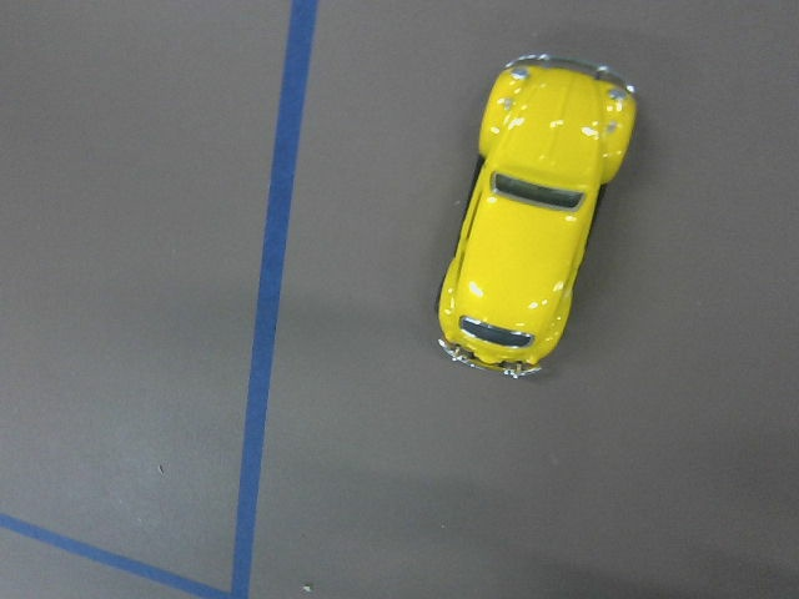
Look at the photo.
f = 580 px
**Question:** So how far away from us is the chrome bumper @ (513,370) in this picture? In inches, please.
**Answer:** 8.7

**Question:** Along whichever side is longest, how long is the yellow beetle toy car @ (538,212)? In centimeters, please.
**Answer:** 11.3

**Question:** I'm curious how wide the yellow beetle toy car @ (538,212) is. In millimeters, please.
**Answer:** 42

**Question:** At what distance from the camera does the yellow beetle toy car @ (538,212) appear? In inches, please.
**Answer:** 7.5

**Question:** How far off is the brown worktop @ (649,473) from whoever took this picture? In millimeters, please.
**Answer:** 246

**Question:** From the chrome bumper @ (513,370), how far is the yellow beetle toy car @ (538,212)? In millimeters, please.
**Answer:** 62

